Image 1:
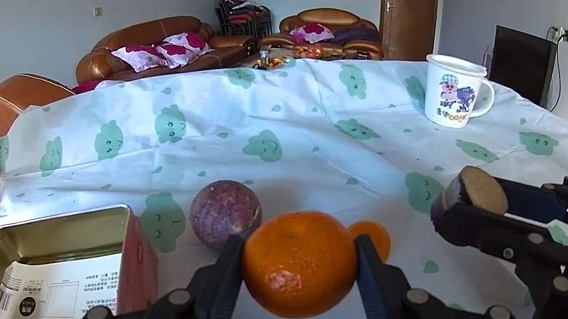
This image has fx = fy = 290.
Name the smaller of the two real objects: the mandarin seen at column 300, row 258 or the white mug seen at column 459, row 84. mandarin
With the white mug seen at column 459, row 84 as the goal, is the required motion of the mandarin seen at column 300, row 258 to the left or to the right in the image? right
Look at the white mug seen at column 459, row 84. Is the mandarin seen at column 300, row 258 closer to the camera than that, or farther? closer
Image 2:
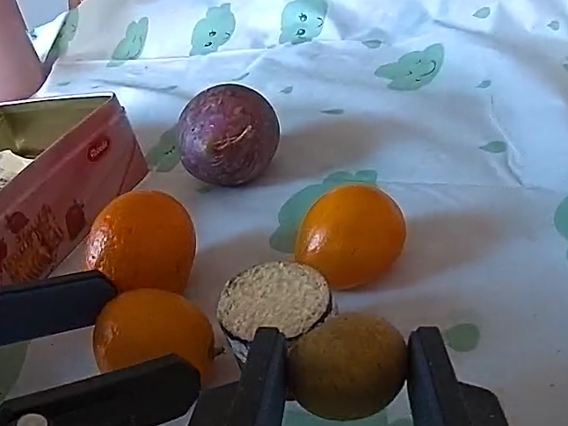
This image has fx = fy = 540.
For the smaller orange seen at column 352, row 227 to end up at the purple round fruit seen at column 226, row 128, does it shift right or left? left
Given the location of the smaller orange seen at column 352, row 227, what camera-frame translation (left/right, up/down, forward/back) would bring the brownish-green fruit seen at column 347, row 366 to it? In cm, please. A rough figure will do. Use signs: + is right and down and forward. [0, -3, 7]
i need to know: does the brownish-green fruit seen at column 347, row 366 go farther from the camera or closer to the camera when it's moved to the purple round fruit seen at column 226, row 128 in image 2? farther
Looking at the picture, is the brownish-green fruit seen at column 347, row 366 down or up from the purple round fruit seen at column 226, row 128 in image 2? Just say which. down
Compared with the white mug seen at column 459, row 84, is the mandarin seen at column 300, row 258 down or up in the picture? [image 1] down
